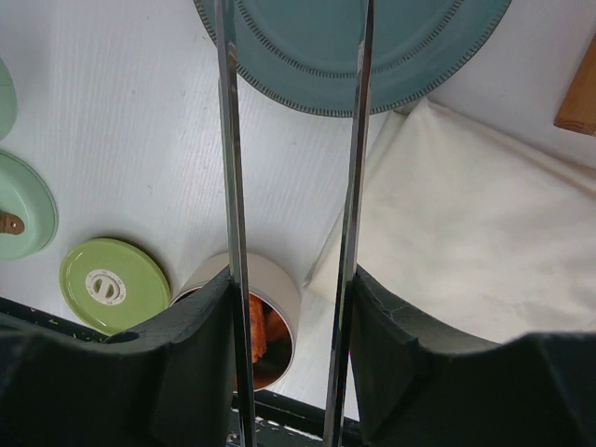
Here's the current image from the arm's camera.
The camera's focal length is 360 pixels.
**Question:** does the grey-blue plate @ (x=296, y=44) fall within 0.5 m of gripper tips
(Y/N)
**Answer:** Y.

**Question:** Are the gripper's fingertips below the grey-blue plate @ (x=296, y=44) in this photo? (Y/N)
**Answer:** Y.

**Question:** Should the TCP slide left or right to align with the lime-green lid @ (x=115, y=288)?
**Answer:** Left.

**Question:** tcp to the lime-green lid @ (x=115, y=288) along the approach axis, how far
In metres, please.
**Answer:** About 0.10 m.

